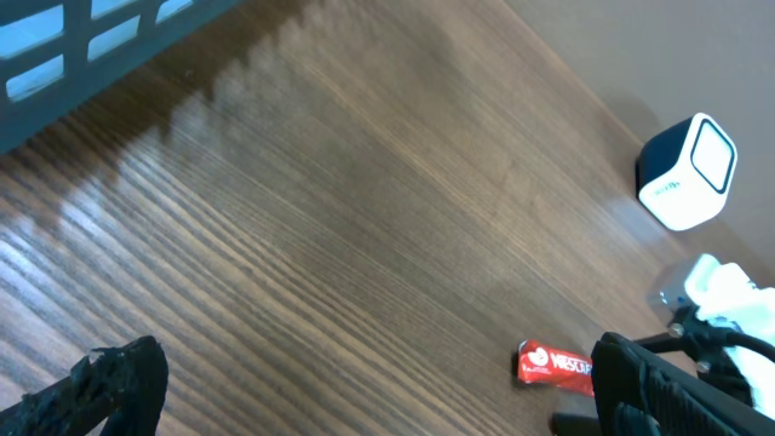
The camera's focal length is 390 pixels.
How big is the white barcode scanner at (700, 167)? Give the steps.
Real size ≈ 13.8 cm
Opposite edges: (640, 198), (735, 150)
Apparent size = √((735 - 640)² + (198 - 150)²) = 106 px
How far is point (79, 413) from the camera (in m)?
0.06
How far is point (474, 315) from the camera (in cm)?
26.6
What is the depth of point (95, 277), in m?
0.16
